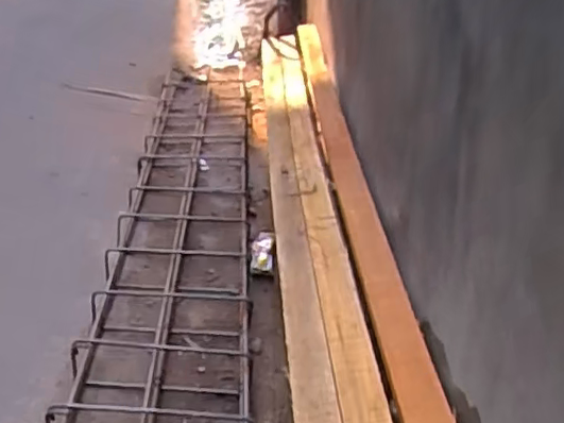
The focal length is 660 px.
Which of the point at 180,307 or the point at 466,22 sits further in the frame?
the point at 180,307

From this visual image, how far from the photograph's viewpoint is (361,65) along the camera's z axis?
128.7cm

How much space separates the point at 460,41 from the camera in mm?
717

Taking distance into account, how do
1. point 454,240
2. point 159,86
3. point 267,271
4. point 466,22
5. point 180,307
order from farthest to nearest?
point 159,86
point 267,271
point 180,307
point 454,240
point 466,22

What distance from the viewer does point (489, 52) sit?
0.650m

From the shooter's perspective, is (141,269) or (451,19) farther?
(141,269)

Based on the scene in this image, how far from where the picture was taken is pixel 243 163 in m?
1.516

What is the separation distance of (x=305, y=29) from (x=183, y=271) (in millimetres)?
885

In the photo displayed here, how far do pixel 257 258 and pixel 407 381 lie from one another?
0.480 meters

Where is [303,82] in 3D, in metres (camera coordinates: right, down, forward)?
(0.057, -0.347, 1.778)

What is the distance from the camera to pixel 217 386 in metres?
0.955

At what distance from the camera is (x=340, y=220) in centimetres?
113.6

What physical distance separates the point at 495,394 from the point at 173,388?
479 millimetres

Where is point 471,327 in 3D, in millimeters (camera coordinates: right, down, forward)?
(207, 128, 731)

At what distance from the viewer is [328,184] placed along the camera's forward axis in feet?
3.993

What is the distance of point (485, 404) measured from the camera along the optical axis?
668mm

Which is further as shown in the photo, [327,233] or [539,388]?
[327,233]

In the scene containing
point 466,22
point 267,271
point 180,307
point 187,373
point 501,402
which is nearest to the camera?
point 501,402

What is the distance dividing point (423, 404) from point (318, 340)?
161 millimetres

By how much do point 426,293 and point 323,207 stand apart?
35.2cm

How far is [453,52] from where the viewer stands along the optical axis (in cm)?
76.6

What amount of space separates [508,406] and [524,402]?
0.116 ft

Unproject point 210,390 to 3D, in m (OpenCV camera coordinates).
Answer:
(-0.102, 0.257, 0.946)
